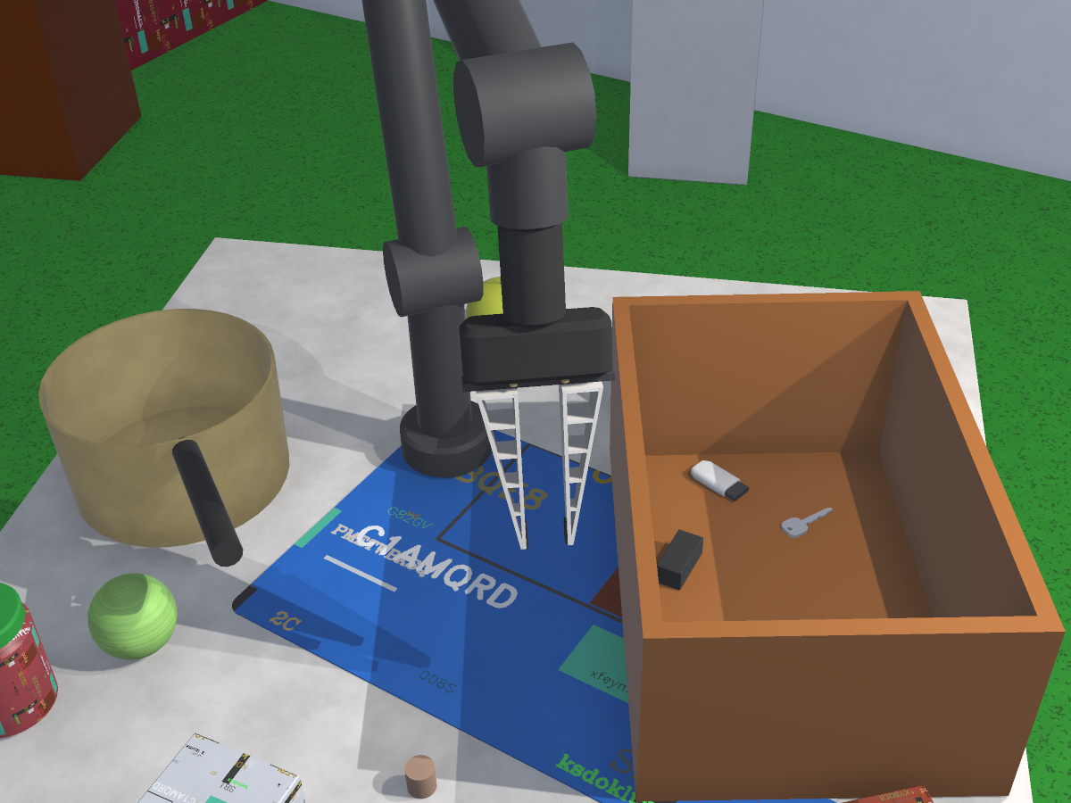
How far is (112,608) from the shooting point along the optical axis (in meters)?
0.977

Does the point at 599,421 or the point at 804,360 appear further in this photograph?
the point at 599,421

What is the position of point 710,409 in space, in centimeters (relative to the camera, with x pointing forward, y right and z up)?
(115.7, 15.7, -0.8)

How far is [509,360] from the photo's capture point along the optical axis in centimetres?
82.7

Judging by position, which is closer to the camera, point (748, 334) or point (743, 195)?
point (748, 334)

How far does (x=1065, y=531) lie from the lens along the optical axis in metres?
2.229

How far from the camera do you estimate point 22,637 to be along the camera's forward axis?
926 millimetres

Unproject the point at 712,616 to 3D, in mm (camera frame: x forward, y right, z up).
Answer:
(1034, 142, -172)

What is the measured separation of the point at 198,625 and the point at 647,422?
0.425 meters

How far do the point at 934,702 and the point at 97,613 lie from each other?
60.9 cm

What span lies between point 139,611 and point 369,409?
34.7 centimetres

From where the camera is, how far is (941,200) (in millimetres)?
3127

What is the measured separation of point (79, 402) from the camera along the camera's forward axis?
3.869 ft

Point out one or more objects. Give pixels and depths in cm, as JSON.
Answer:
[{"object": "ball", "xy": [132, 616], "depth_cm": 97.7}, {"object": "block", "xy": [679, 558], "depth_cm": 105.7}]

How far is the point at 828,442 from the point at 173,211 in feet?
7.699

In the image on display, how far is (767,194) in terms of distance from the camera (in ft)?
10.386

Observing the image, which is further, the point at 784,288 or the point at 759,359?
the point at 784,288

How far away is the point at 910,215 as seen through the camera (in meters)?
3.074
